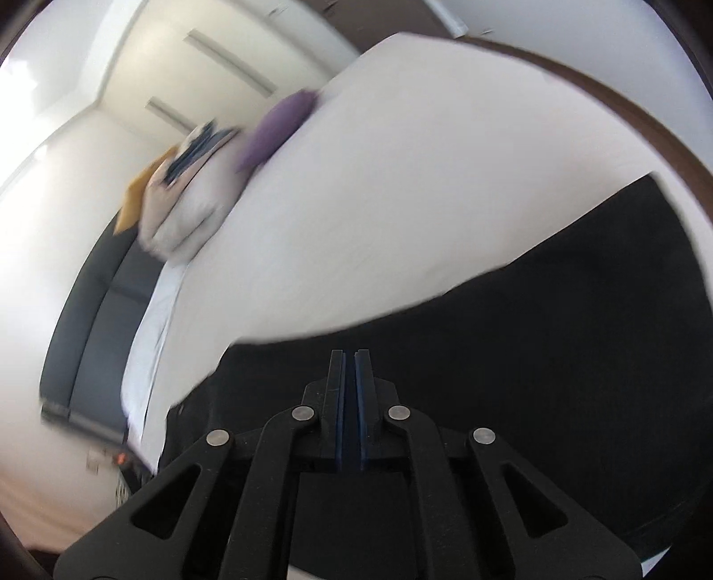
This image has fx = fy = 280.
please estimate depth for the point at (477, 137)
Close to 273 millimeters.
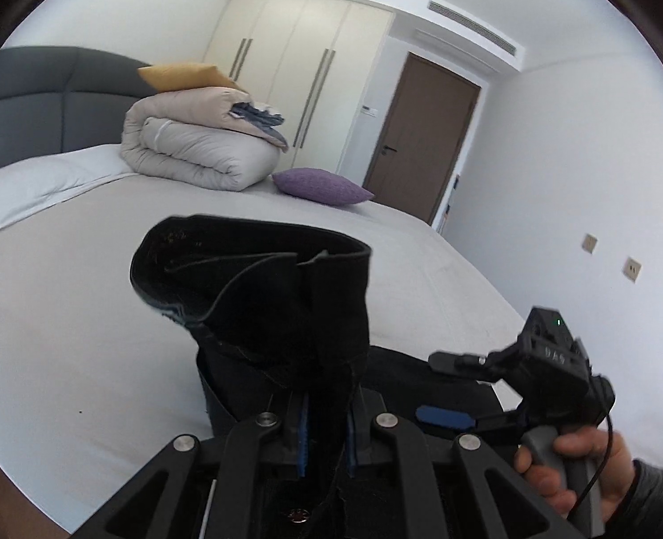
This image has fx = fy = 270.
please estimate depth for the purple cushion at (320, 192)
Close to 1159 millimeters.
